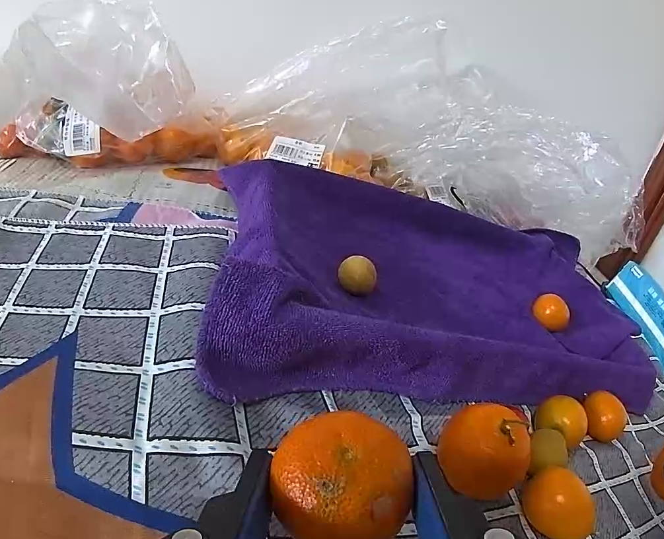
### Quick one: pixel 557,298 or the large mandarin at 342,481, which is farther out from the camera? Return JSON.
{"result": "pixel 557,298"}

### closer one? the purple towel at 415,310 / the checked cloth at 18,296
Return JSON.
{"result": "checked cloth"}

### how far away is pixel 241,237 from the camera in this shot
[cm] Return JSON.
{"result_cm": 22.6}

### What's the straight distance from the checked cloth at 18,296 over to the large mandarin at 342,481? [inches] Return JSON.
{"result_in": 7.5}

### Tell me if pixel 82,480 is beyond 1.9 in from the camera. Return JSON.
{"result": true}

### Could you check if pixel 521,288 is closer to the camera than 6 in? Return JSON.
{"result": false}

